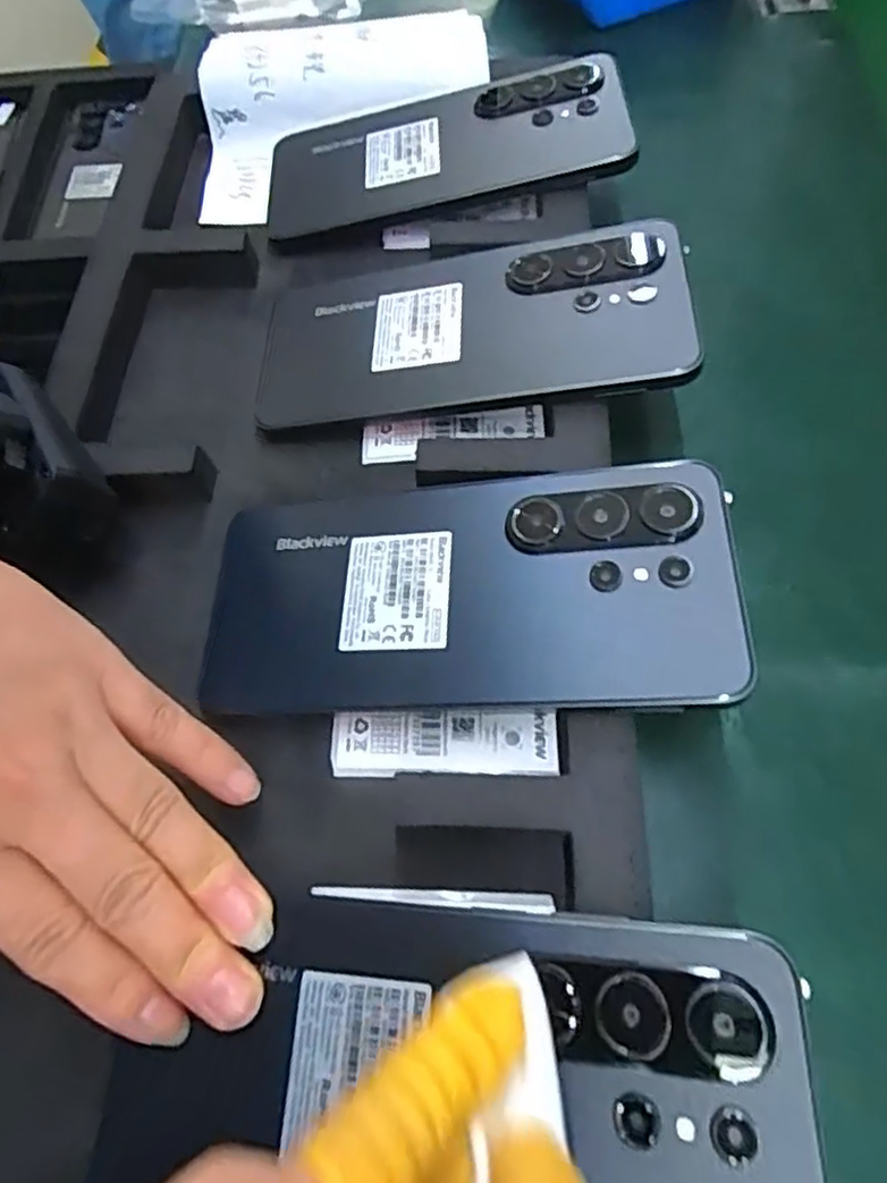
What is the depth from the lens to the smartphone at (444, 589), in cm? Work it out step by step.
Opposite edges: (214, 596), (741, 589)
Real size parallel to the image plane ≈ 16.8 cm
Size in the image = √((741 - 214)² + (596 - 589)²) = 527 px
Focal length ≈ 750 px
Depth = focal length · real size / size in the image = 750 · 16.8 / 527 = 23.9 cm
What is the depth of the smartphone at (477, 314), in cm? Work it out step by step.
Opposite edges: (264, 355), (691, 297)
Real size parallel to the image plane ≈ 17.0 cm
Size in the image = √((691 - 264)² + (355 - 297)²) = 431 px
Depth = focal length · real size / size in the image = 750 · 17.0 / 431 = 29.6 cm
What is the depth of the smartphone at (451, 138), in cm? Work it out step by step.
Opposite edges: (269, 189), (628, 107)
Real size parallel to the image plane ≈ 17.2 cm
Size in the image = √((628 - 269)² + (189 - 107)²) = 368 px
Depth = focal length · real size / size in the image = 750 · 17.2 / 368 = 35.1 cm
